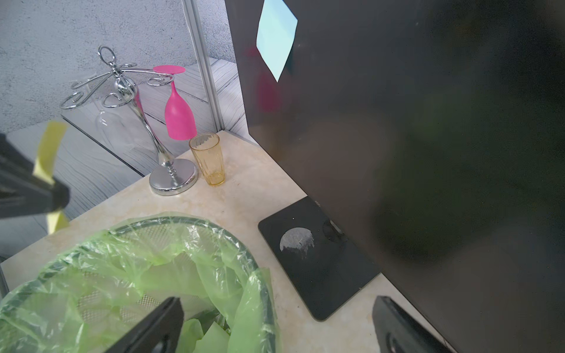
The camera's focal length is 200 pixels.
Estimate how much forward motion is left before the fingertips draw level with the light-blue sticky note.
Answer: 0.230 m
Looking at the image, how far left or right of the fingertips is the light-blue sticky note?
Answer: Left 0.005 m
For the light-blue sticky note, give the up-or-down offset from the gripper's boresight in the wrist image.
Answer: Up 0.145 m
